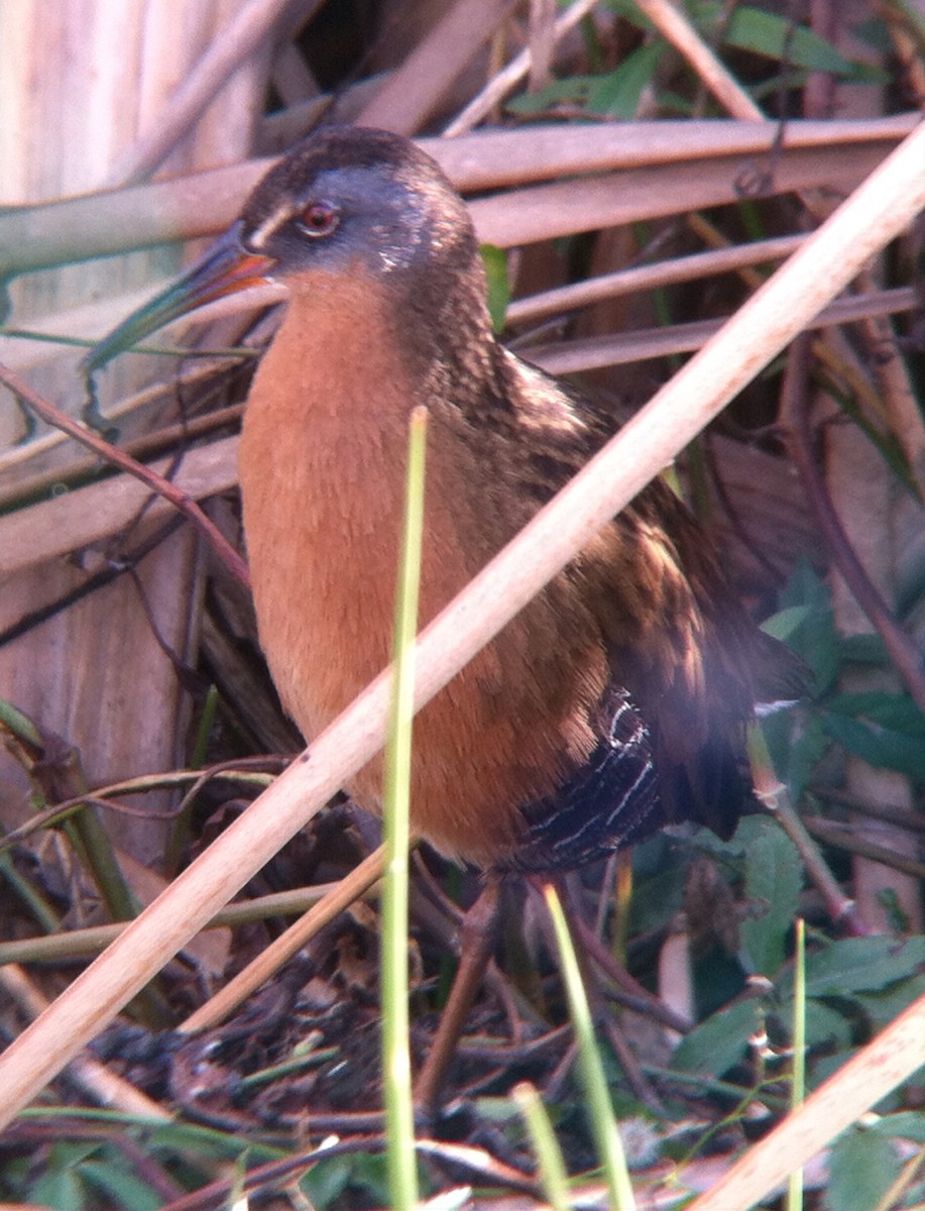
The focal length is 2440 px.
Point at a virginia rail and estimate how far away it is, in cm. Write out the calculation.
Pixel: (499, 448)
Edge pixels: (263, 182), (645, 830)
Size in pixels = sqrt((645 - 263)^2 + (830 - 182)^2) = 752 px
Real size: about 13.5 cm
Distance = focal length * real size / size in pixels = 2440 * 13.5 / 752 = 43.8 cm
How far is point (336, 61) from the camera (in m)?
0.595
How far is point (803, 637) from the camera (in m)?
0.537
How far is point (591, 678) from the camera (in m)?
0.440
